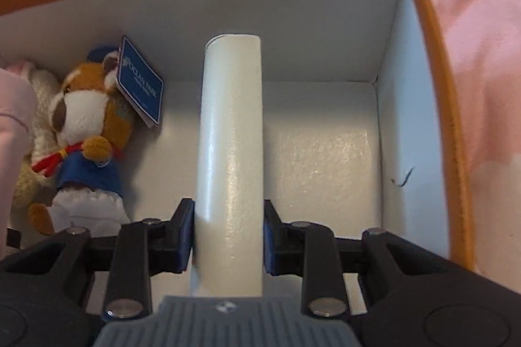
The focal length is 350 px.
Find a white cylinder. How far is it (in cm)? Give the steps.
Pixel: (230, 138)
Opposite edges: (197, 165), (263, 165)
Apparent span = 263 − 197 = 66 px
Physical span ≈ 2.5 cm
Depth = focal length × physical span / apparent span = 350 × 2.5 / 66 = 13.3 cm
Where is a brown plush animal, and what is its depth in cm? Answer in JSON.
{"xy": [90, 133], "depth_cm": 19.4}
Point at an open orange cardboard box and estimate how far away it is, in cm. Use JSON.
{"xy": [437, 55], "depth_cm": 11.8}
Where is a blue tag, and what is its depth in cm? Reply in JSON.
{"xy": [140, 82], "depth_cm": 22.3}
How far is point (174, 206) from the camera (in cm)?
22.0
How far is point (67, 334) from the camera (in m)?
0.05
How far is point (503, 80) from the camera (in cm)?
16.0
